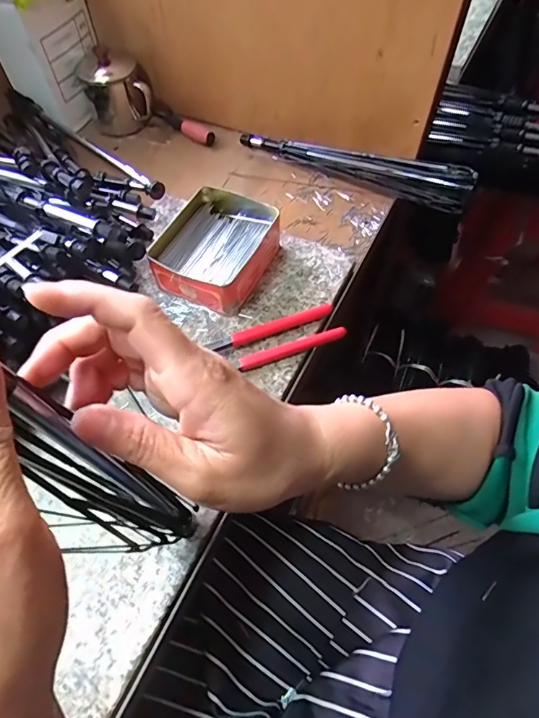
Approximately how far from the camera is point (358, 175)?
1.861 ft

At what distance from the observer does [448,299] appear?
1507 mm

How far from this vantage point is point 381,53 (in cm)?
47.7

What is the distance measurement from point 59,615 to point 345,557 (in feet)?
1.280

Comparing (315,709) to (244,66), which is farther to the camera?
(244,66)

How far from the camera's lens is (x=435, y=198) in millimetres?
525

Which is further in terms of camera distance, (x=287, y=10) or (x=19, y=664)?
(x=287, y=10)

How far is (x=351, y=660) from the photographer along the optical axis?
39.3 centimetres

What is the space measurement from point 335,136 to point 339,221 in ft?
0.460

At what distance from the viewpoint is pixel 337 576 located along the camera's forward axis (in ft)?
1.494

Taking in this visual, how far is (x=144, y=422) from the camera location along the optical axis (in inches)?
7.10

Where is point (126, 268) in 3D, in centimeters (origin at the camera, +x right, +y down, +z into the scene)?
(-15.0, -9.5, 46.2)

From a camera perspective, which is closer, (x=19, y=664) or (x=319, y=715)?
(x=19, y=664)

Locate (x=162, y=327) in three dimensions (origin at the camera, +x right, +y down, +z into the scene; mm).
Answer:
(-42, -12, 175)

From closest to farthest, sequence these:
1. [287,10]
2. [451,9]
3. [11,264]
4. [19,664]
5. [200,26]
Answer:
1. [19,664]
2. [11,264]
3. [451,9]
4. [287,10]
5. [200,26]

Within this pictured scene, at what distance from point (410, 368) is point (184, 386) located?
98.4 cm

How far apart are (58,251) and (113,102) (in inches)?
13.96

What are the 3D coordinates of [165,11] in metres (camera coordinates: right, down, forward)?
(-0.131, -0.434, 0.552)

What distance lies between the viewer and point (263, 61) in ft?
1.808

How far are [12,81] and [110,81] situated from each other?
13.3cm

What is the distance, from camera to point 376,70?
495 mm

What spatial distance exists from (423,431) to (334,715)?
279mm

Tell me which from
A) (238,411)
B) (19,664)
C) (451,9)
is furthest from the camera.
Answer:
(451,9)
